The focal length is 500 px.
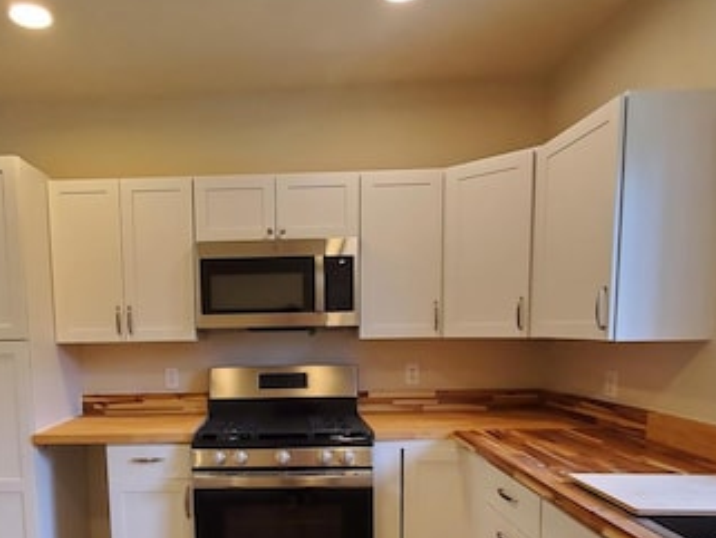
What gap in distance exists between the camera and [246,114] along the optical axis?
280 cm

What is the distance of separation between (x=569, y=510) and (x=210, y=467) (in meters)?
1.34

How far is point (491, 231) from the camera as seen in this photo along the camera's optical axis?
8.21 feet

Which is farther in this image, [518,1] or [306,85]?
[306,85]

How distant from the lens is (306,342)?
2710 mm

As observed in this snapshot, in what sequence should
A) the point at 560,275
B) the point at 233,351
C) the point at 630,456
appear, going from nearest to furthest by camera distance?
the point at 630,456
the point at 560,275
the point at 233,351

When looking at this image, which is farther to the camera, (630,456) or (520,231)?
(520,231)

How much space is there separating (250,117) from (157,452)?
1793 millimetres

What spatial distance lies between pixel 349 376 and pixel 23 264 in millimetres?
1668

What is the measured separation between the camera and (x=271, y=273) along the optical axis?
7.94 ft

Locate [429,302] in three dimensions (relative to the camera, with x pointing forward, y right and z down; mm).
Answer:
(2567, 311, 202)

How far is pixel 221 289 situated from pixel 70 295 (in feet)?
2.54

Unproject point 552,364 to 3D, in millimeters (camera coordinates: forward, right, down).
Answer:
(2825, 980, 553)

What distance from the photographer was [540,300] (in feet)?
7.61

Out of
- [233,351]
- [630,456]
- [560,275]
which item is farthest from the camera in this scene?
[233,351]

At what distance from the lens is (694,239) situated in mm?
1903

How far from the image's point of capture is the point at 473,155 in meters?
2.95

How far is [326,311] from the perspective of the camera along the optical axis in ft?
7.94

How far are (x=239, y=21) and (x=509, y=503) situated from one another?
82.9 inches

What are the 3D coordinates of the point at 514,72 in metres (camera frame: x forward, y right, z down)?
(2.96, 0.72, -0.92)

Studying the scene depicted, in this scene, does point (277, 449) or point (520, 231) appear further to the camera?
point (520, 231)

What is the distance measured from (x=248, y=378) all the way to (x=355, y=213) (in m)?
1.00

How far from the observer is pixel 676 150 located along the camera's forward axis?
6.31 ft
